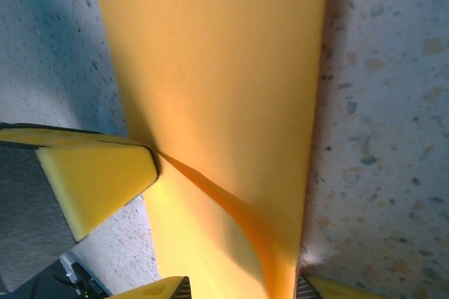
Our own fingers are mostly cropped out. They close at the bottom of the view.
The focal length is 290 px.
<question>To aim straight at the orange paper sheet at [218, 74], how far up or down in the gripper's frame should the gripper travel?</question>
<answer>up: 0.063 m</answer>
<question>How much further along its pointing direction must the tool tip go to reach the level of the orange paper sheet?</question>
<answer>roughly 0.016 m</answer>
